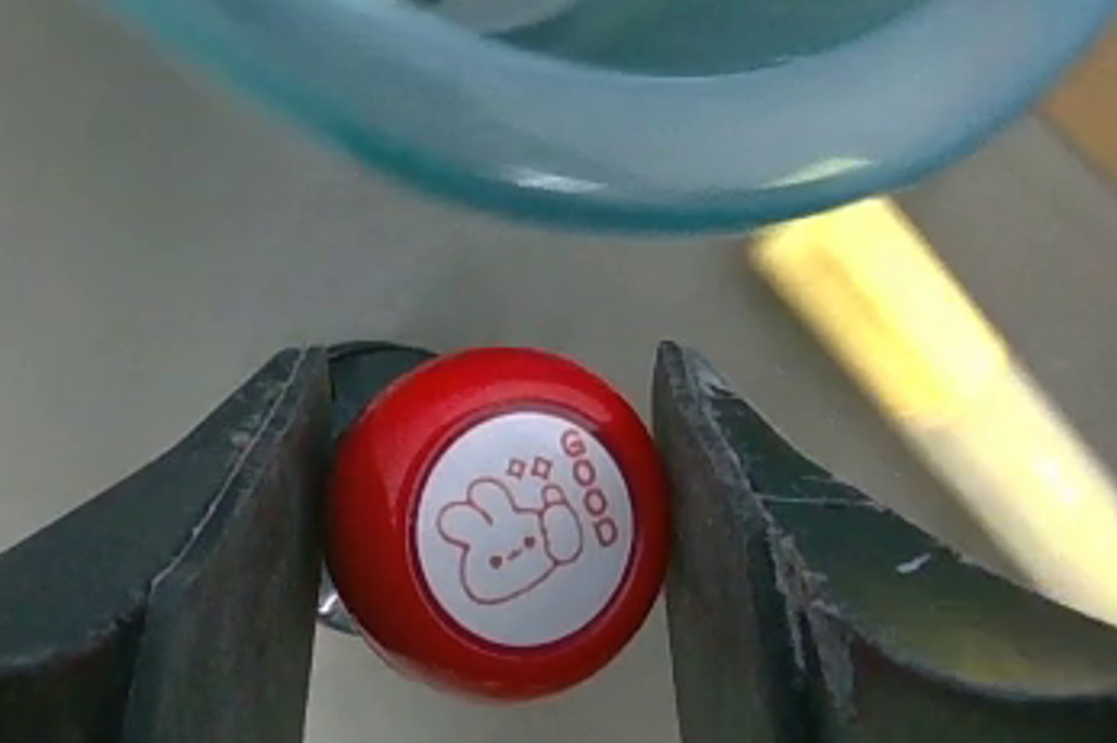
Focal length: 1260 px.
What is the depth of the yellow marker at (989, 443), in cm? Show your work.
Actual span ~ 2.2 cm
Edges: (946, 481), (1043, 397)
Span in pixels = sqrt((1043 - 946)**2 + (481 - 397)**2) = 128 px
Distance from the camera = focal length * actual span / span in pixels = 1260 * 2.2 / 128 = 21.7 cm
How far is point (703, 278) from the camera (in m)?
0.22
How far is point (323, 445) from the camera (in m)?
0.12
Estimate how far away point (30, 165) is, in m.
0.18
